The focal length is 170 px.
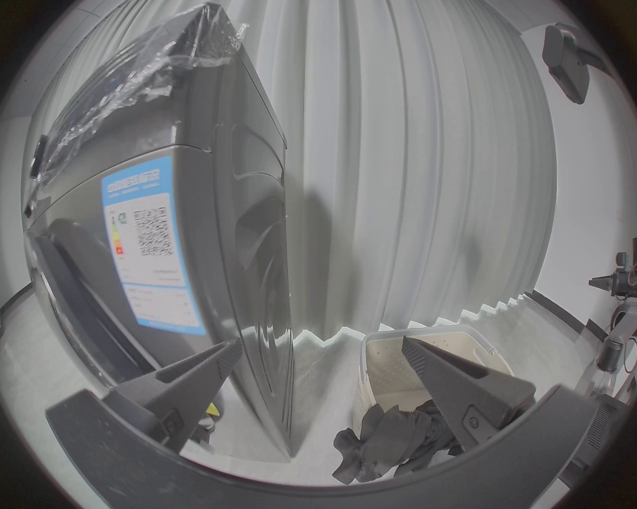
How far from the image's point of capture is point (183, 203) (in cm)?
7.3

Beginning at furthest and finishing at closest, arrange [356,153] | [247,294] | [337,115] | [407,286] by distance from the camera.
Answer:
[407,286] > [356,153] > [337,115] > [247,294]

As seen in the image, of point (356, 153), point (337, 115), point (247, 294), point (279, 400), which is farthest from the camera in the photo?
point (356, 153)

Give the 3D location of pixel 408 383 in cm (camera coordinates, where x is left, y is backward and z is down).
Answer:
(-33.6, -50.0, 48.0)

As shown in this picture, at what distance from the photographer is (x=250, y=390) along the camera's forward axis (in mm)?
144

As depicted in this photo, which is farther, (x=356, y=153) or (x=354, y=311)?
(x=354, y=311)

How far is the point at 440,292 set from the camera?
77.2cm

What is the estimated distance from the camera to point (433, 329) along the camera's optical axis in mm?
430

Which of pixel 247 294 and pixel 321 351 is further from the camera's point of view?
pixel 321 351

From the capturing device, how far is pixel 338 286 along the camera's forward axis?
2.345ft

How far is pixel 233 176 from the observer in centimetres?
12.2

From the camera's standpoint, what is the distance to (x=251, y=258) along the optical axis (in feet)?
0.579

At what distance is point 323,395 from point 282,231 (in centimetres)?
62.1

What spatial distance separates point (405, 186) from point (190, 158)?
2.466 ft

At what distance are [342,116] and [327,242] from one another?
449mm

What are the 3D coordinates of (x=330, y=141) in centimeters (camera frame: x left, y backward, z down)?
(-4.2, -52.0, -38.1)

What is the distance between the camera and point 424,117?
20.27 inches

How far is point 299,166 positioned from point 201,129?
1.890 ft

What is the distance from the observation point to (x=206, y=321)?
0.095 m

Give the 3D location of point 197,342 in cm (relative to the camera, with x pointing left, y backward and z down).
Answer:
(8.6, -9.9, 6.4)

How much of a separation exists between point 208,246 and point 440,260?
928 mm

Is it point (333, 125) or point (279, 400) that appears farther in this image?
point (333, 125)

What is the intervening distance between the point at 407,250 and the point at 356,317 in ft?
1.342
